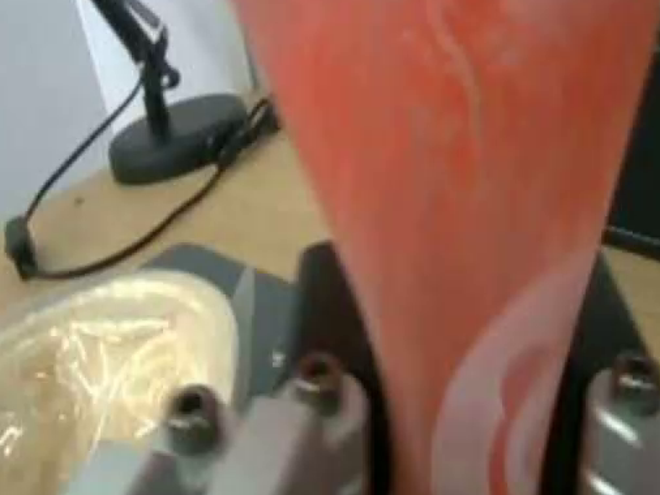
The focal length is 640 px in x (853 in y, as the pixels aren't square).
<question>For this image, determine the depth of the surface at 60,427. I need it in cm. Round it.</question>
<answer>Around 25 centimetres.</answer>
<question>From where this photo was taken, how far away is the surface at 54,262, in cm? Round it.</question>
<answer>Around 47 centimetres.</answer>
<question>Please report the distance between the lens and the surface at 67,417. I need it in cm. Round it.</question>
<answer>Around 25 centimetres.</answer>
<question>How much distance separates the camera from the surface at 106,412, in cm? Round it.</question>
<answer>Around 25 centimetres.</answer>
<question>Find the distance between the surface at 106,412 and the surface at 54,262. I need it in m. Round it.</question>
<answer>Around 0.25 metres.</answer>
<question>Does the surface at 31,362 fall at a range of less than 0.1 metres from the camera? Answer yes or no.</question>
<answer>No.</answer>
